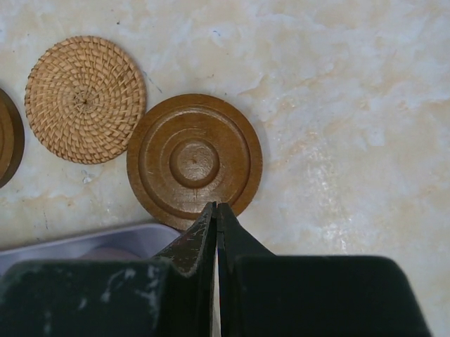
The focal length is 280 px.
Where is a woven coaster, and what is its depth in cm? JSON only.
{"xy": [86, 96], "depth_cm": 22.9}
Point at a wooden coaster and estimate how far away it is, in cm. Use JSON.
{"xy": [194, 154], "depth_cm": 22.2}
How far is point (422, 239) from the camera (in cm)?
21.6
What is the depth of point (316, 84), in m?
0.22
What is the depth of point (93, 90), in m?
0.23
